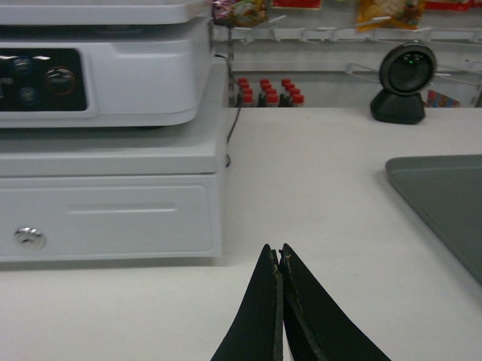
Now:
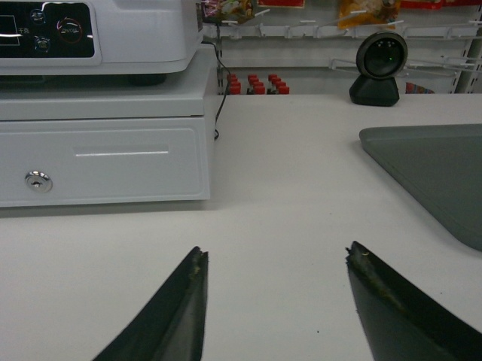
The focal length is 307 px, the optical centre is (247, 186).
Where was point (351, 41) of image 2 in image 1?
[370, 45]
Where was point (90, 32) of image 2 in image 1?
[84, 82]
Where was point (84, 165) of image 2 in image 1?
[80, 223]
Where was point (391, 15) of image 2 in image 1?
[414, 17]
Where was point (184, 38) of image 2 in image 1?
[195, 83]
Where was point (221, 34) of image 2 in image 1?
[233, 37]
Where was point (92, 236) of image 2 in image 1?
[88, 301]
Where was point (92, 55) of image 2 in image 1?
[86, 108]
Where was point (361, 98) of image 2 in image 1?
[383, 115]
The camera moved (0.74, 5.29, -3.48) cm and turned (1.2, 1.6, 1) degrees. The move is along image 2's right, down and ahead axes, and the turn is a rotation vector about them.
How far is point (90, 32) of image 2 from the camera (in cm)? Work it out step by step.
Match in image 1: (84, 82)
Lens distortion: small
Corrected for the turn = (84, 82) rotated by (-1.2, -1.6, -1) degrees = (72, 91)
Parallax in y = 91 − 32 = 59 px
Pixels from centre = 91 − 186 = -95 px
Depth = (focal length × move down − pixels from centre × move ahead) / parallax = (307 × 5.29 − (-95) × (-3.48)) / 59 = (1624.03 − 330.6) / 59 = 1293.43 / 59 = 21.9 cm
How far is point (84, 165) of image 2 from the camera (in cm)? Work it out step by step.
Match in image 1: (80, 223)
Lens distortion: small
Corrected for the turn = (80, 223) rotated by (-1.2, -1.6, -1) degrees = (69, 233)
Parallax in y = 233 − 165 = 68 px
Pixels from centre = 233 − 186 = 47 px
Depth = (focal length × move down − pixels from centre × move ahead) / parallax = (307 × 5.29 − 47 × (-3.48)) / 68 = (1624.03 − (-163.56)) / 68 = 1787.59 / 68 = 26.3 cm
